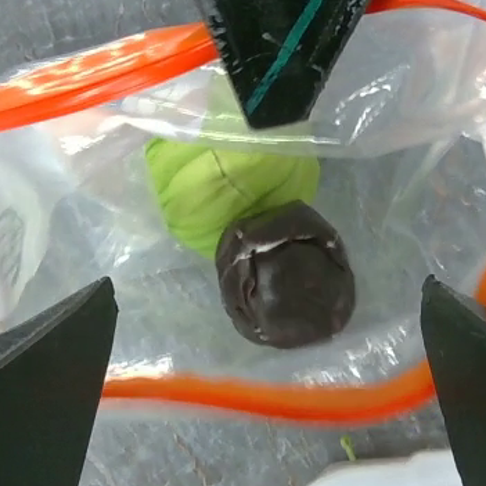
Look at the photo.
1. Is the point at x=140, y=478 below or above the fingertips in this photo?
below
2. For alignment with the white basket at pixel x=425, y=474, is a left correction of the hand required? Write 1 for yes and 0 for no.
0
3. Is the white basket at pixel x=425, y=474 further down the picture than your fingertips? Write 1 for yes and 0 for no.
1
